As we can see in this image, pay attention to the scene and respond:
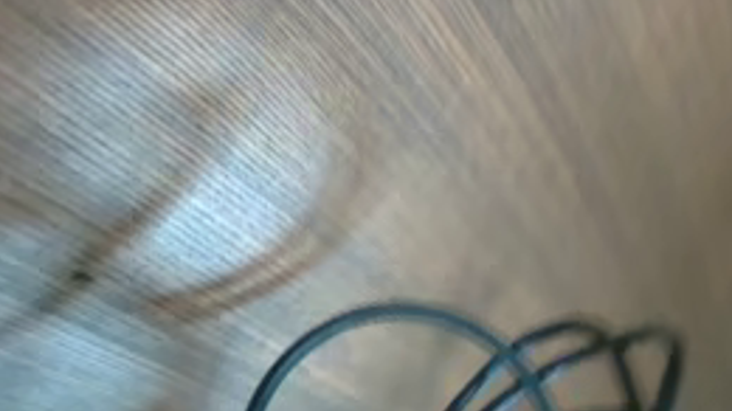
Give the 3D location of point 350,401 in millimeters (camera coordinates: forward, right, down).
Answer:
(403, -7, 88)

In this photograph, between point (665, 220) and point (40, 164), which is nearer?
point (40, 164)

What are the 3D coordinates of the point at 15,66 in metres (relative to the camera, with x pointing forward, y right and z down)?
(0.239, -0.088, -0.034)

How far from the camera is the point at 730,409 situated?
0.81 metres

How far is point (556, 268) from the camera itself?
0.47m

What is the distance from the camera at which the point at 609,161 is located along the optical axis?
1.480ft

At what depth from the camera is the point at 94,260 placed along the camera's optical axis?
11.03 inches

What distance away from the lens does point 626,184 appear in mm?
473

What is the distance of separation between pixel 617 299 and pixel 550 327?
64 millimetres

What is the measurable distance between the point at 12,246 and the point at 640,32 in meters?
0.28

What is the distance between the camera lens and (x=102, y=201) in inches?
10.76

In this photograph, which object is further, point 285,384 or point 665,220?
point 665,220

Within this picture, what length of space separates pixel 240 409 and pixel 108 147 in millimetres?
135

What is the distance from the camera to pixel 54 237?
268 millimetres

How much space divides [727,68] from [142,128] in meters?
0.34

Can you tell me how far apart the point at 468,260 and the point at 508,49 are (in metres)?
0.10

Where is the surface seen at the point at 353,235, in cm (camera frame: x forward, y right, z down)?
(35.3, -0.5, 1.2)

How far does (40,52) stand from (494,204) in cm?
21.8

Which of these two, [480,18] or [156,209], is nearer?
[156,209]

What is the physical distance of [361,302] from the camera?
1.231 ft

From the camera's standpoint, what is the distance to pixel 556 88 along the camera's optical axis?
0.39 meters

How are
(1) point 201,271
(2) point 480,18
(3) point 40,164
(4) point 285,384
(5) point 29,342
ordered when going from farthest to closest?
(4) point 285,384
(2) point 480,18
(1) point 201,271
(5) point 29,342
(3) point 40,164

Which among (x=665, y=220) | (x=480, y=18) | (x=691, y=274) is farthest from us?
(x=691, y=274)
